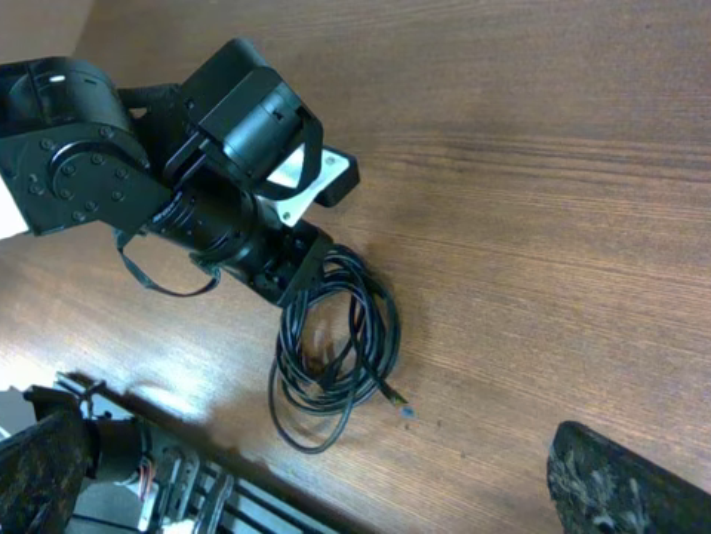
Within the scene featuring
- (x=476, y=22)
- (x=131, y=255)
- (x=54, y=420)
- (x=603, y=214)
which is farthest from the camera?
(x=131, y=255)

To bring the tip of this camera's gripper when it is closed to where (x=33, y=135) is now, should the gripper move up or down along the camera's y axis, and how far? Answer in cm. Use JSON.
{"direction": "up", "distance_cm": 8.8}

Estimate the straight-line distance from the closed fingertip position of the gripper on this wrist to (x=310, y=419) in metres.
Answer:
0.370

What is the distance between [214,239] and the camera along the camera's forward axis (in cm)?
28.2

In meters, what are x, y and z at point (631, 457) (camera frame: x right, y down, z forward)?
(0.044, 0.030, 0.079)

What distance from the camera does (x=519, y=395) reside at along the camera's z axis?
0.372 m

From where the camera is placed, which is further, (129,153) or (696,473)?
(696,473)

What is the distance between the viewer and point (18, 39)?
0.814 m

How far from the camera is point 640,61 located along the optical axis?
39.8cm

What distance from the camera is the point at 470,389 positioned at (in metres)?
0.390

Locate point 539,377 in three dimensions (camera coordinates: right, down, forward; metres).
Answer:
(0.137, 0.082, 0.369)

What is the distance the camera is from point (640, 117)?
0.386 meters

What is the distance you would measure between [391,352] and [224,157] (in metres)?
0.239

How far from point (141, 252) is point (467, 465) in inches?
19.00

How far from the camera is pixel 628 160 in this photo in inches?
15.02

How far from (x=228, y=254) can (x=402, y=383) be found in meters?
0.198

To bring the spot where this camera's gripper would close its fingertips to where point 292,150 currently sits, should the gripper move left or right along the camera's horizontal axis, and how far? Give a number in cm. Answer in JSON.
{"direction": "left", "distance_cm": 2.9}

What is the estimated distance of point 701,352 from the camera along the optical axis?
0.330m

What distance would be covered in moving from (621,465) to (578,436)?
0.44 inches

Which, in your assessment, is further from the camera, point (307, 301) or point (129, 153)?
point (307, 301)

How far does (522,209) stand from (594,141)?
0.076m

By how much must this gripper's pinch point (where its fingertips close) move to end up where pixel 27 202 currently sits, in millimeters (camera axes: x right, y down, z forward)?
(-137, -63, 105)

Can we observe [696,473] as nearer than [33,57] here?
Yes

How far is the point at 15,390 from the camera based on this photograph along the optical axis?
380 millimetres

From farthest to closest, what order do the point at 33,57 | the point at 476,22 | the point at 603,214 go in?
1. the point at 33,57
2. the point at 476,22
3. the point at 603,214

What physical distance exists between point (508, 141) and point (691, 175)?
0.443 ft

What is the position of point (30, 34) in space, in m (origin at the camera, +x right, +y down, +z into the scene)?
(-0.594, -0.424, 0.828)
